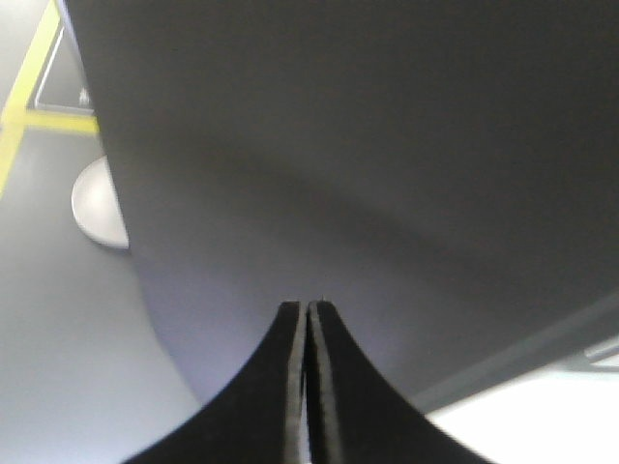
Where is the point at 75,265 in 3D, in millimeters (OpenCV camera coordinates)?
(-562, 120, 1151)

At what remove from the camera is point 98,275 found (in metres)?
1.15

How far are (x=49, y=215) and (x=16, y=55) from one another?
592 millimetres

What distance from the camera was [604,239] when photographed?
0.617 feet

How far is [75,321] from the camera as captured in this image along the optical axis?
3.576ft

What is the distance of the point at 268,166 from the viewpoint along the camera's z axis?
13.24 inches

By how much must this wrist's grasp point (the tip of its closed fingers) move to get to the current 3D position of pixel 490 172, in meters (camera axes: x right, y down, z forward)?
(0.081, -0.049, 0.095)

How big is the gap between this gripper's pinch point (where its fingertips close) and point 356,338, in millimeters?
275

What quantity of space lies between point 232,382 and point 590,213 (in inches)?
6.58

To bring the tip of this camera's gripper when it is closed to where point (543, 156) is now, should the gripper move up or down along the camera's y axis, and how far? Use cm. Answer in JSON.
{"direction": "up", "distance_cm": 5.4}

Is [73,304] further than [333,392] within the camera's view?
Yes

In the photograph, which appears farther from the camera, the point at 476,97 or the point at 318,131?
the point at 318,131

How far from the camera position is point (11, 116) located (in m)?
1.32

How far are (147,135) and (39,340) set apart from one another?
33.41 inches

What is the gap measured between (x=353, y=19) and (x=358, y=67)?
22 mm

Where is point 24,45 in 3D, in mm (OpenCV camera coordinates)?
(-874, -521, 1466)

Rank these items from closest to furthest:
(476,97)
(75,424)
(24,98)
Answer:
1. (476,97)
2. (75,424)
3. (24,98)

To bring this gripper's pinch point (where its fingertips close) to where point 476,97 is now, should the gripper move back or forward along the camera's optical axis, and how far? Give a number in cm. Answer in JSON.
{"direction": "forward", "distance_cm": 8.1}

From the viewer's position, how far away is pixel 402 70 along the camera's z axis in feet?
0.71

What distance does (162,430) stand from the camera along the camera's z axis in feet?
3.17

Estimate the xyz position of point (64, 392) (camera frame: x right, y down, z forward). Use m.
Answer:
(-0.520, 0.376, 1.014)

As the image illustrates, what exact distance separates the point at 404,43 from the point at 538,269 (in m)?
0.12

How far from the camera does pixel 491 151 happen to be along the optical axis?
0.21m

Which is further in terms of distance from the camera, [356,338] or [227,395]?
[356,338]

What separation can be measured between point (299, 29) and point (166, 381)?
0.99 meters

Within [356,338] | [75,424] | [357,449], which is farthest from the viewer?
[75,424]

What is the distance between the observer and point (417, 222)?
0.859 feet
